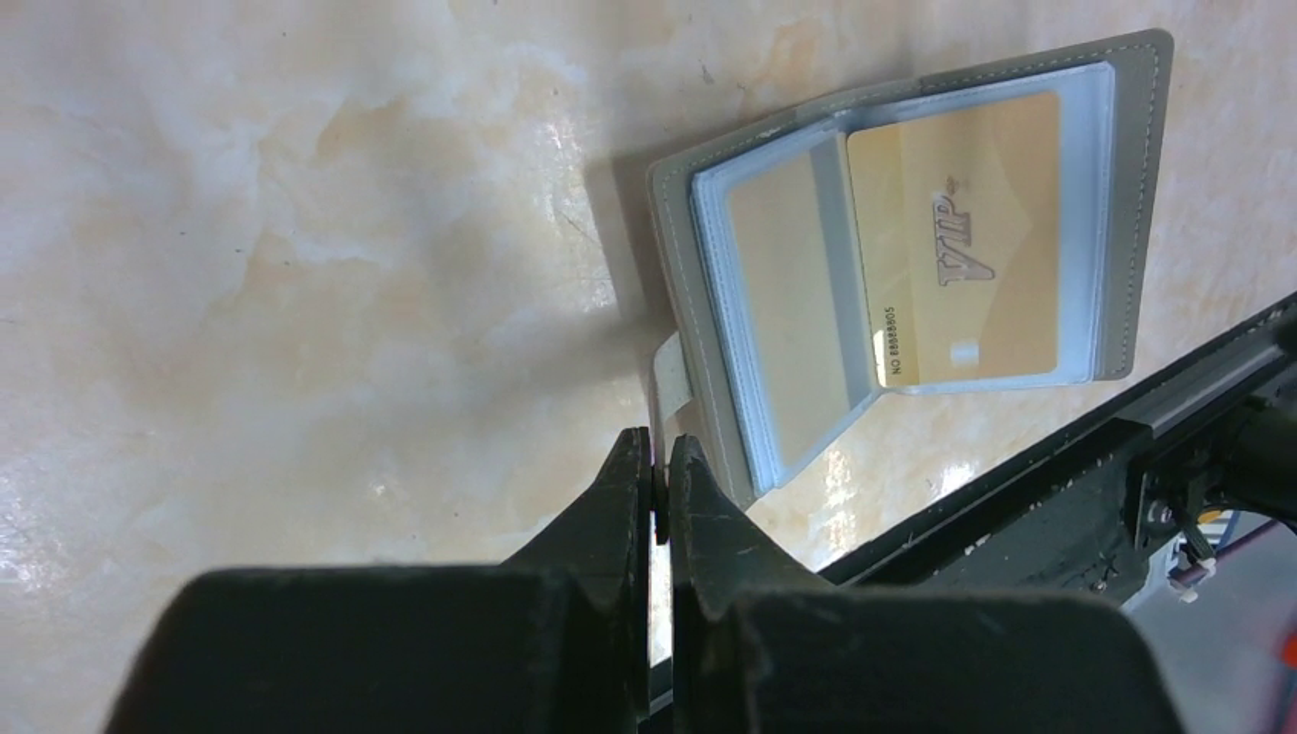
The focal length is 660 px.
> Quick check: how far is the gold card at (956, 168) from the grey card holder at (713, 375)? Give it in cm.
Somewhere around 8.9 cm.
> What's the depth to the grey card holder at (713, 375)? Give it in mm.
169 mm, roughly.
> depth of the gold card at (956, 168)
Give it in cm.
Estimated at 18.0 cm.
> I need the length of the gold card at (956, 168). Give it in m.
Roughly 0.080 m at its longest.
